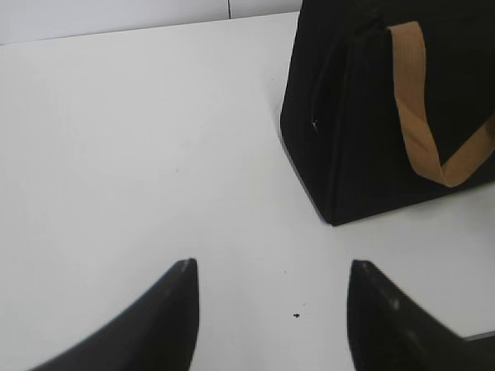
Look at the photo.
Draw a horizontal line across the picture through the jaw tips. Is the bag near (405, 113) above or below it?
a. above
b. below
a.
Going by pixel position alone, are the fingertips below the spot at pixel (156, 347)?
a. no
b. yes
a.
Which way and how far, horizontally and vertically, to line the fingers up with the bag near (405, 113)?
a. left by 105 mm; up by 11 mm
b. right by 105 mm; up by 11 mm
b.
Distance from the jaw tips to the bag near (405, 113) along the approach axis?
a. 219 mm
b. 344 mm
a.
